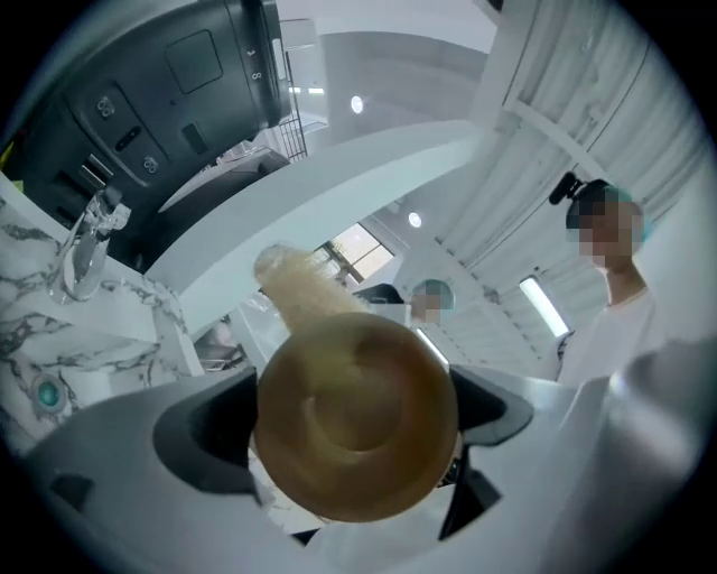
Between the spot at (x=289, y=371) and the spot at (x=417, y=259), the one lying at greater depth is the spot at (x=417, y=259).
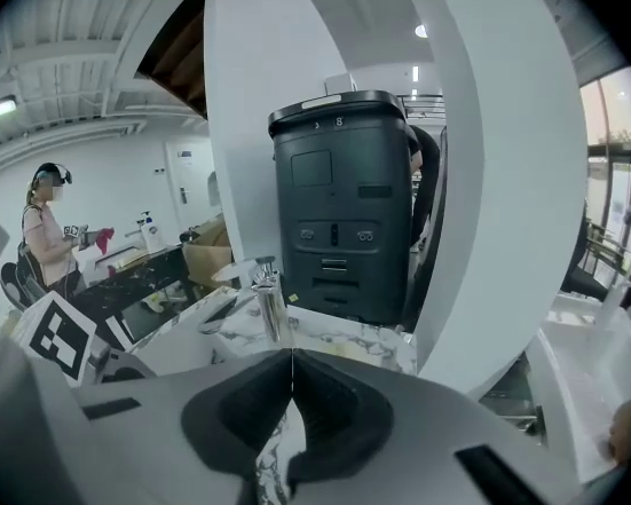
Between the spot at (x=202, y=186) and the black machine located at (x=339, y=197), the one lying at greater depth is the spot at (x=202, y=186).
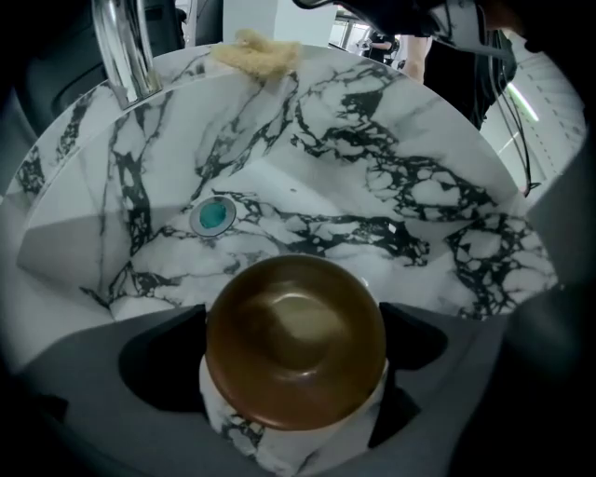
Between the spot at (x=220, y=120) and the marble sink located at (x=372, y=187), the one lying at greater depth is the marble sink located at (x=372, y=187).
